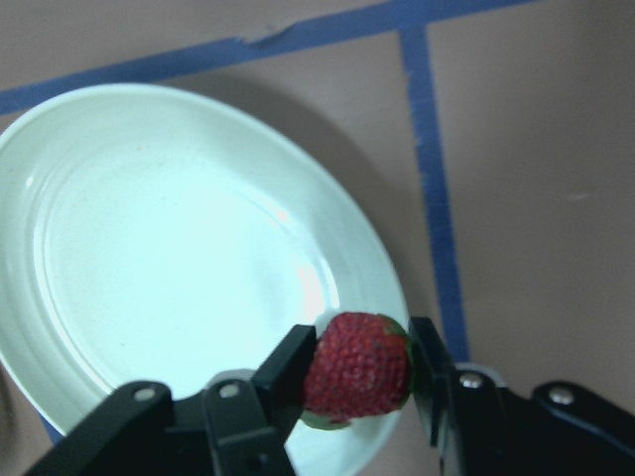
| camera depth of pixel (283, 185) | 179mm |
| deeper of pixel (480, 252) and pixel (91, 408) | pixel (91, 408) |
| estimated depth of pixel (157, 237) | 207mm |
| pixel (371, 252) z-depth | 176mm |
